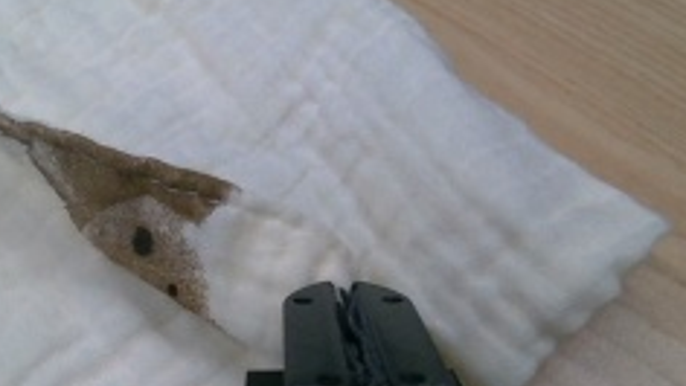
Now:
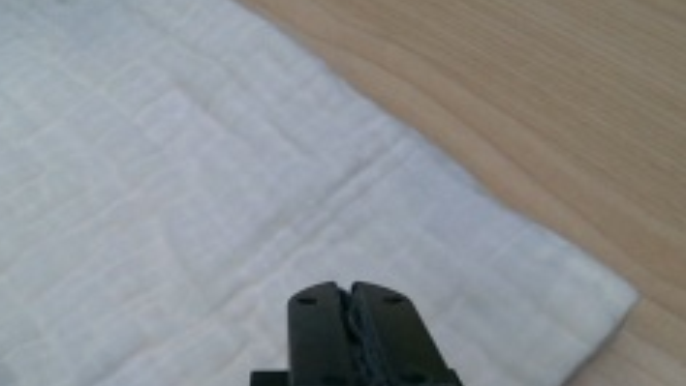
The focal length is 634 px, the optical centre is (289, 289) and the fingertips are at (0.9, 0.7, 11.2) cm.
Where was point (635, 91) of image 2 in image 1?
out of view
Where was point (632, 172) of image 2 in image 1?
[593, 84]
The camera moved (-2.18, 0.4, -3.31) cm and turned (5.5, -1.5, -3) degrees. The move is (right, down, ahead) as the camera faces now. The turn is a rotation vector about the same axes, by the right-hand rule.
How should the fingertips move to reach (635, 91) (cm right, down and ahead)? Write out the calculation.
Same point in image 1: out of view, so can't triangulate
Depth by eye ≈ 19.5 cm
Right of the camera = (x - centre x) * depth / focal length = (635 - 289) * 19.5 / 634 = 10.6 cm
Down from the camera = (y - centre y) * depth / focal length = (91 - 289) * 19.5 / 634 = -6.1 cm
From the fingertips = (right, down, depth) - fingertips = (10.6, -6.1, 19.5) - (0.9, 0.7, 11.2) = (9.7, -6.8, 8.3) cm
Between the fingers? no
